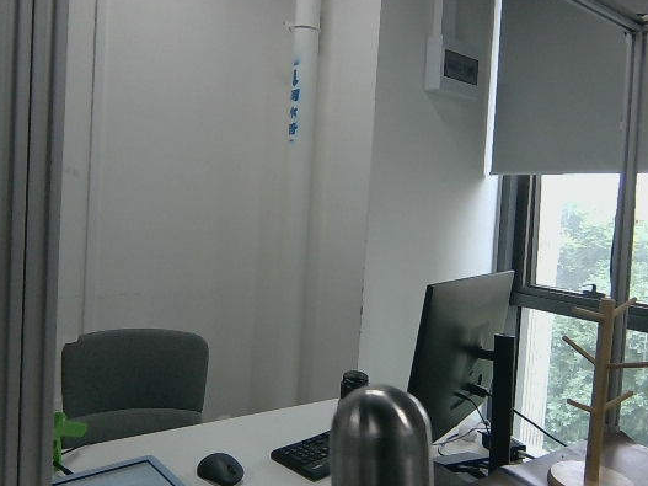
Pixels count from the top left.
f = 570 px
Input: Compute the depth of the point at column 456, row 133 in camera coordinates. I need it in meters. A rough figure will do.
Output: Around 2.7 m.
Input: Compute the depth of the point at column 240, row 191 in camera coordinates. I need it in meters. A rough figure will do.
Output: Around 2.8 m.
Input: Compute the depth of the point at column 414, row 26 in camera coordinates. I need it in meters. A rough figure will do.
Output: Around 2.5 m.
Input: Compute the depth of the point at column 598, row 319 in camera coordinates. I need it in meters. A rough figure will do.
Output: Around 1.0 m.
